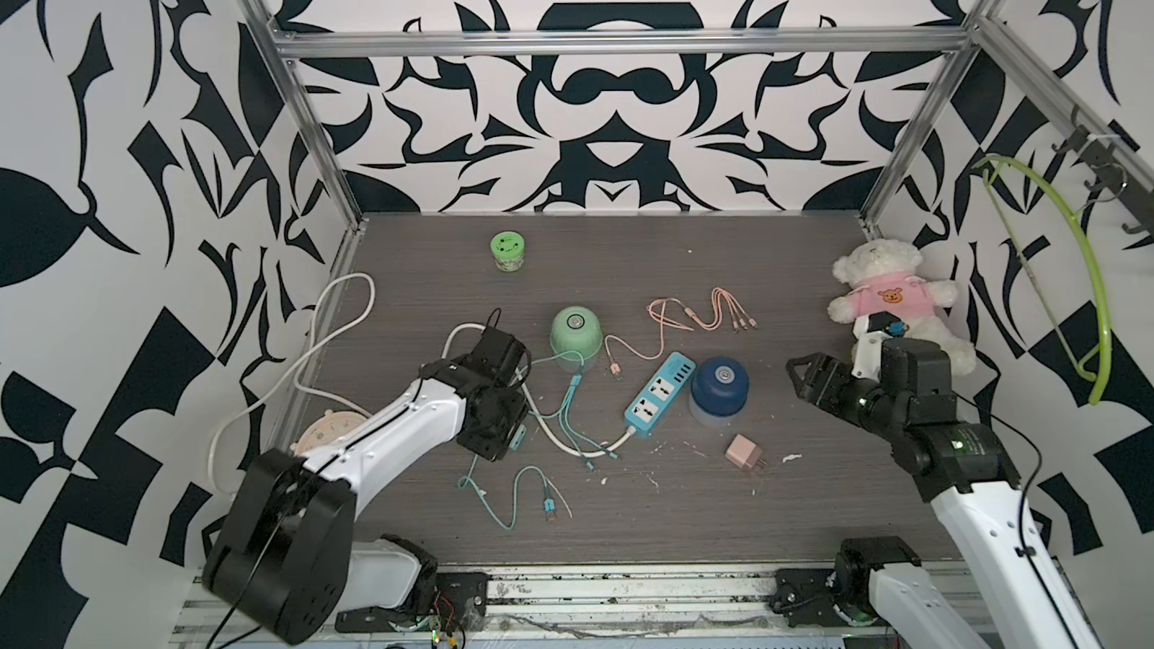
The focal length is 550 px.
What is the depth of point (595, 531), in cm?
81.5
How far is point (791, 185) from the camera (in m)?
1.217
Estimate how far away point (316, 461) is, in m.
0.464
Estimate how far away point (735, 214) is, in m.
1.249
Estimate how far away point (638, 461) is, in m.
0.880
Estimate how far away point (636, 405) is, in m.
0.911
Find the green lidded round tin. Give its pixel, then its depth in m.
(508, 249), 1.099 m
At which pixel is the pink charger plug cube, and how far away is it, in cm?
(743, 452), 86.5 cm
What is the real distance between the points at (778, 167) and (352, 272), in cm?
92.5
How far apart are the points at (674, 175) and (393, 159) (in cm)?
59.6
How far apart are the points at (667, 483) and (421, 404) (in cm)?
46.0
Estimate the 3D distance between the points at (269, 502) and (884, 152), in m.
1.204
